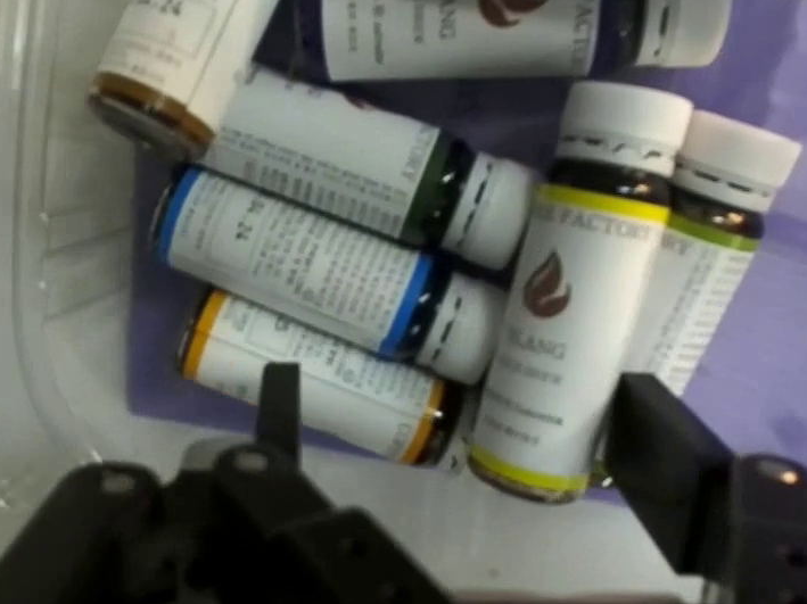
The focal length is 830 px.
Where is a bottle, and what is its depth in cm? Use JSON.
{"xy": [599, 215], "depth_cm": 15.0}
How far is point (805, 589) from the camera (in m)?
0.089
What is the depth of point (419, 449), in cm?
18.2
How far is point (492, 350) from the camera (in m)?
0.170
